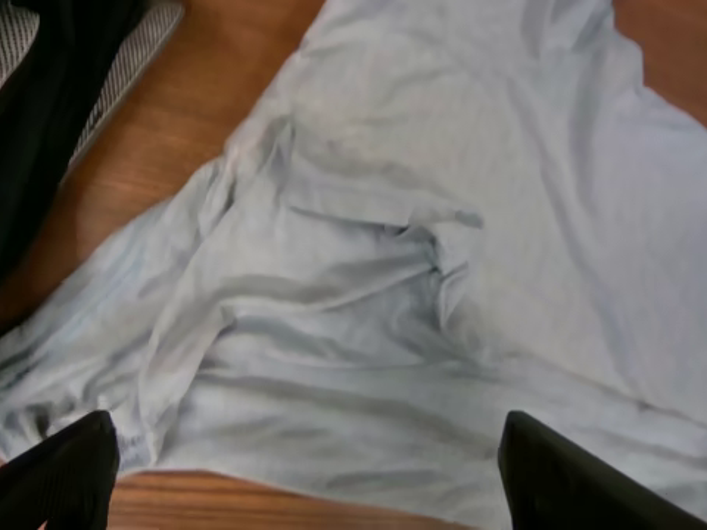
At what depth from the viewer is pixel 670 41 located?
0.351 meters

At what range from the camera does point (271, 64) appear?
0.805ft

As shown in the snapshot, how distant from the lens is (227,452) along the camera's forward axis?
9.74 inches

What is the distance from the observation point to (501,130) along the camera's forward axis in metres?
0.302

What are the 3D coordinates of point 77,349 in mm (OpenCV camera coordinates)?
(-132, 40, 217)

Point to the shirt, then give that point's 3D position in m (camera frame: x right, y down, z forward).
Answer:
[432, 252], at (0.046, -0.007, 0.287)

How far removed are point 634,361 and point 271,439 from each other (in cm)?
26.5

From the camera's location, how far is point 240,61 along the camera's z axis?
239 mm

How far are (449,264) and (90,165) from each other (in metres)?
0.202

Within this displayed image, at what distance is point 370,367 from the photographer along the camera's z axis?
27.6cm

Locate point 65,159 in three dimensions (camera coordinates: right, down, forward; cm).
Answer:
(-11.9, -4.4, 18.8)

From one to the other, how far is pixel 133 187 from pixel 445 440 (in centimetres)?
23.1

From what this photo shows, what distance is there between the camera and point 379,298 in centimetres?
27.6

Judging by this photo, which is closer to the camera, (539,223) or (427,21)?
(427,21)

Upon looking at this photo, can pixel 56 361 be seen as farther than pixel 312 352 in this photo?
No

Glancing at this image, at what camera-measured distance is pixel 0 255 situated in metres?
0.163

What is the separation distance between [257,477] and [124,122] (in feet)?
0.640

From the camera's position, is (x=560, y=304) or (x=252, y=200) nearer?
(x=252, y=200)
